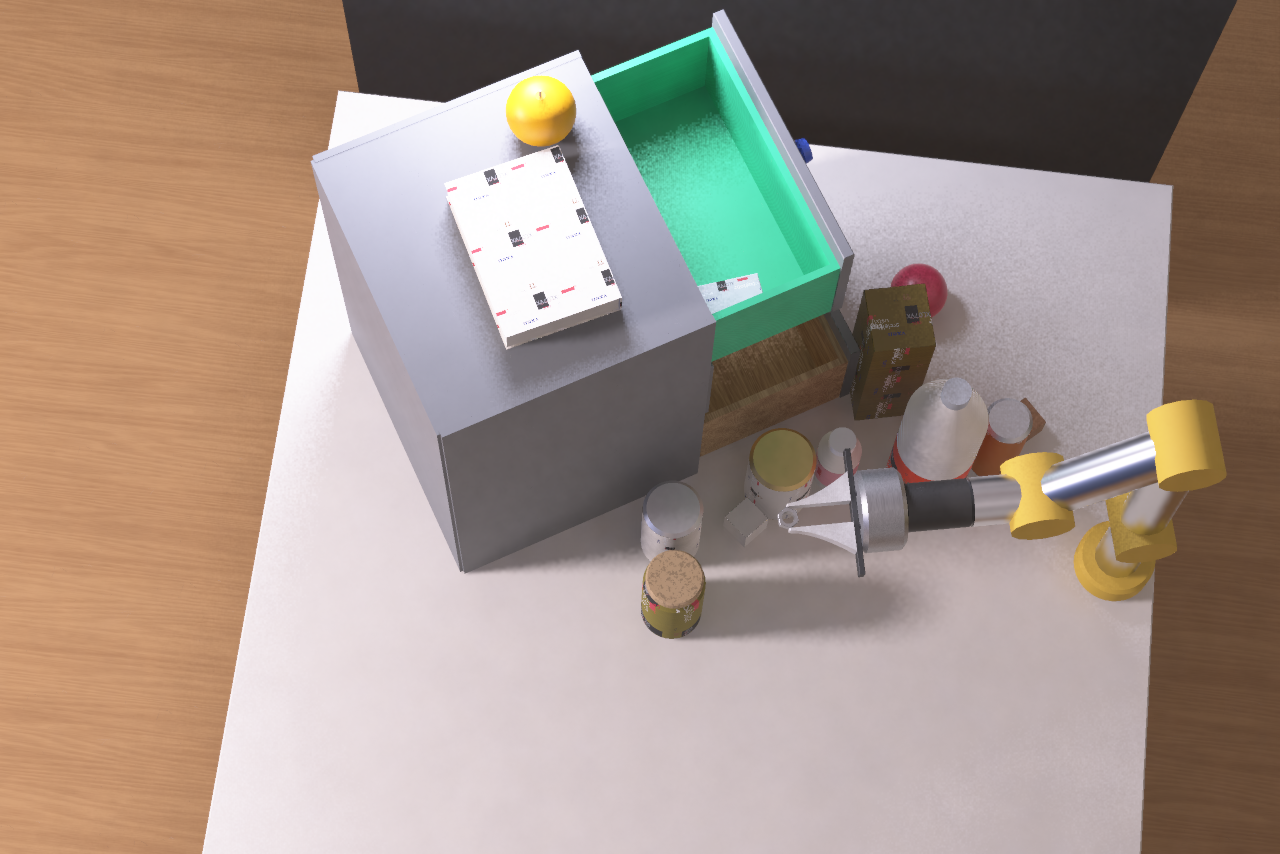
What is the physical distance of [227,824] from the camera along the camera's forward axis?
2694 millimetres

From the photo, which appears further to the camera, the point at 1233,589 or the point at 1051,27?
the point at 1233,589

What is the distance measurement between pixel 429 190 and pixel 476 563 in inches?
19.74

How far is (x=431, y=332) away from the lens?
240.9 cm

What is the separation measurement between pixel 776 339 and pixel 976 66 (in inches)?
16.58

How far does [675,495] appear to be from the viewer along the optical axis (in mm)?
2703

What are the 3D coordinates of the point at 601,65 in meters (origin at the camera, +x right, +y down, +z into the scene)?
(-0.048, -0.448, 3.089)

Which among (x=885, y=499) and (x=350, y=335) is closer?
(x=885, y=499)

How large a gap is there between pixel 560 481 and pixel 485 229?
0.35 meters

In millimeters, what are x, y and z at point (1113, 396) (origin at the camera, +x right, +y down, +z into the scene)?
(548, -35, 2883)

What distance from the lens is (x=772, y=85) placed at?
3085 mm

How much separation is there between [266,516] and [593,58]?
71.4 cm

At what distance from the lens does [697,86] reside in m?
2.66

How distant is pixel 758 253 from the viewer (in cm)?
260.2

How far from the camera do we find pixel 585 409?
8.133 ft

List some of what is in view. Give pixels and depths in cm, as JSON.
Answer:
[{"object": "bottle", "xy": [940, 432], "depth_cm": 258.6}, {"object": "can", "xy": [1003, 435], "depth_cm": 272.1}]

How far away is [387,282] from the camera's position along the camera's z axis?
242.6cm
